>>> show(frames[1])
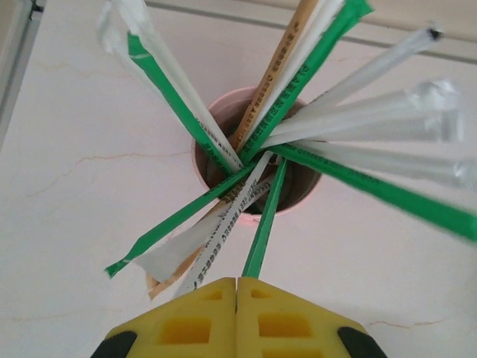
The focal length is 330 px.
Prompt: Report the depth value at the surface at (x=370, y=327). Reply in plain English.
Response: Along the camera's viewing axis, the surface at (x=370, y=327) is 0.319 meters out.

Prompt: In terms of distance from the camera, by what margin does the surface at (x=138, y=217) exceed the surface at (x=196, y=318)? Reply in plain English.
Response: Behind the surface at (x=196, y=318), at a greater camera distance, sits the surface at (x=138, y=217), by 0.255 meters.

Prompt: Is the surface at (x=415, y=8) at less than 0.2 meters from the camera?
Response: Nope

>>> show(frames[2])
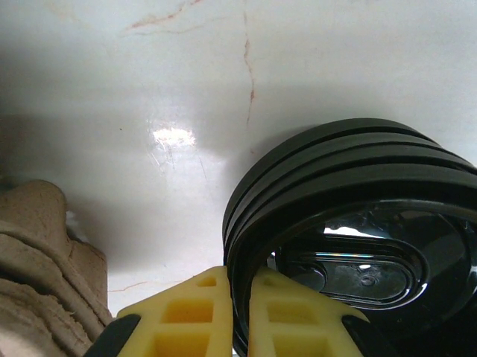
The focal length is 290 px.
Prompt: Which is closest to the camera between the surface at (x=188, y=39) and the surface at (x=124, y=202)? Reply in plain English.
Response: Out of the surface at (x=188, y=39) and the surface at (x=124, y=202), closest to the camera is the surface at (x=188, y=39).

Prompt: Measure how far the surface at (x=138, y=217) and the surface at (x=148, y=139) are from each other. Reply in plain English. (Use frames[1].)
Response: The segment joining the surface at (x=138, y=217) and the surface at (x=148, y=139) has a length of 0.082 meters.

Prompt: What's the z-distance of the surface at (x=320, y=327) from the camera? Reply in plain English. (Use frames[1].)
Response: The depth of the surface at (x=320, y=327) is 0.064 meters.

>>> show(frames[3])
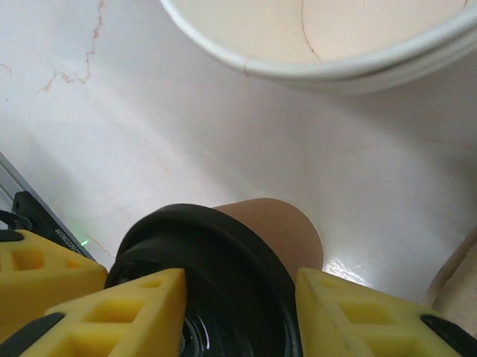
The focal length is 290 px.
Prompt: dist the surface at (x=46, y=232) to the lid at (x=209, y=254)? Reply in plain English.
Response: As the crow flies, the surface at (x=46, y=232) to the lid at (x=209, y=254) is 0.302 meters.

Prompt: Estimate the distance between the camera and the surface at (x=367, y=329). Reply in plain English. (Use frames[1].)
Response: The depth of the surface at (x=367, y=329) is 0.318 meters.

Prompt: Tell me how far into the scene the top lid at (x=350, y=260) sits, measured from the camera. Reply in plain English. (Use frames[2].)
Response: The top lid at (x=350, y=260) appears at a camera distance of 0.089 meters.

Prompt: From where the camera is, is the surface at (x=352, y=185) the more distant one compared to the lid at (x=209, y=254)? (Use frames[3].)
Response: Yep

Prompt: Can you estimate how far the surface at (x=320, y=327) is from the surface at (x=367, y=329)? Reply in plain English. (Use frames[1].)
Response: The distance separating the surface at (x=367, y=329) and the surface at (x=320, y=327) is roughly 0.301 meters.

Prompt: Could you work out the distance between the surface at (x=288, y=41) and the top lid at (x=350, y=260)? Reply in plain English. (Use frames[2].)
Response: The actual distance between the surface at (x=288, y=41) and the top lid at (x=350, y=260) is close to 0.072 meters.

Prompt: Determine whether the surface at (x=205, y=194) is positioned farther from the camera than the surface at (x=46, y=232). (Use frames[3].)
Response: Nope

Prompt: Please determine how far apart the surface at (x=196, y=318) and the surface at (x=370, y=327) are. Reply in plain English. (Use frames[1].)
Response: Straight-line distance, the surface at (x=196, y=318) to the surface at (x=370, y=327): 0.306 meters.

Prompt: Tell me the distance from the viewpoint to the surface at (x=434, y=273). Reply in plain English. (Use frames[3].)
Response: The surface at (x=434, y=273) appears at a camera distance of 0.150 meters.

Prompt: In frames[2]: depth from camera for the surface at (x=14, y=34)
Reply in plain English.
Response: Looking through the camera, the surface at (x=14, y=34) is about 0.091 meters away.

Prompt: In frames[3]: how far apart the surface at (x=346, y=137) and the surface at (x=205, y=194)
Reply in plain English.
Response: The surface at (x=205, y=194) lies at a distance from the surface at (x=346, y=137) of about 0.105 meters.

